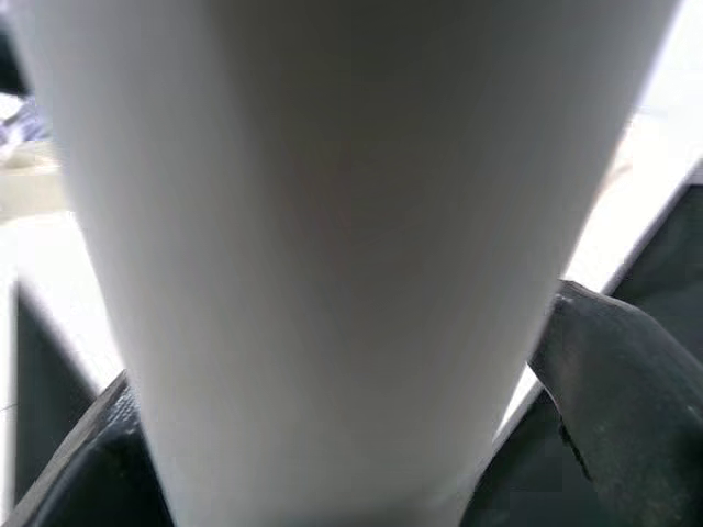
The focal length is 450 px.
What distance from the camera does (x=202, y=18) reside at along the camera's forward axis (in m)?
0.038

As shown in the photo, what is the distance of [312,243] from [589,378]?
4.7 cm

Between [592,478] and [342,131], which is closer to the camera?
[342,131]

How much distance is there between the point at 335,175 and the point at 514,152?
0.086 feet

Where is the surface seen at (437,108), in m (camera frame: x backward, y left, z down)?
(-0.051, -0.010, -0.017)

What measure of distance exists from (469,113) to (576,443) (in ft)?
0.180

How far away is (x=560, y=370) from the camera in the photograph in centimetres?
7.3

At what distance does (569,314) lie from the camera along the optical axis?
0.073 m

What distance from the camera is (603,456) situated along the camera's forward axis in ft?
0.208

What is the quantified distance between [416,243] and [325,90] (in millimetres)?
25

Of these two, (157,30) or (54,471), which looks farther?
(54,471)

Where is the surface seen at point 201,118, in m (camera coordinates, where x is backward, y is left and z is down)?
(-0.041, 0.014, -0.013)

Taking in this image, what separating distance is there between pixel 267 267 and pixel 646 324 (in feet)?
0.224

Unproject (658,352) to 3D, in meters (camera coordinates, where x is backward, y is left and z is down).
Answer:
(-0.063, -0.044, 0.013)

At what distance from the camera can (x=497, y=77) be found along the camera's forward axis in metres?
0.047

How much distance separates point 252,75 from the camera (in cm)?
3.8

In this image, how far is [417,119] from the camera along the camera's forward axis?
0.051 metres

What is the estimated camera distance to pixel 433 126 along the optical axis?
52 mm

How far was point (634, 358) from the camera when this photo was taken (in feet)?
0.208

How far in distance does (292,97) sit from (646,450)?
0.205 feet

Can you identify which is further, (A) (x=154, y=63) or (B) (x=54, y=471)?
(B) (x=54, y=471)
